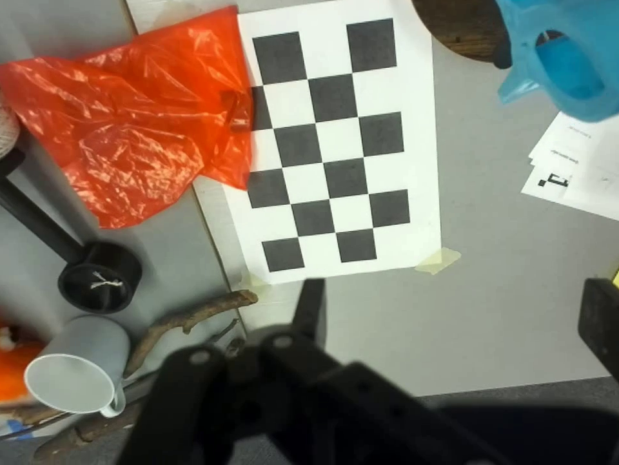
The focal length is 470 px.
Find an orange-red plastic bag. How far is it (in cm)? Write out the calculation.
Pixel: (136, 110)
Opposite edges: (46, 150), (251, 98)
Size in the image = √((251 − 46)² + (150 − 98)²) = 211 px
True size ≈ 18.2 cm
Depth = focal length × true size ÷ size in the image = 470 × 18.2 ÷ 211 = 40.5 cm
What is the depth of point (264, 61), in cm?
41.0
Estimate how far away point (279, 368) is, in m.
0.11
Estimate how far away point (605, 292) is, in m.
0.14
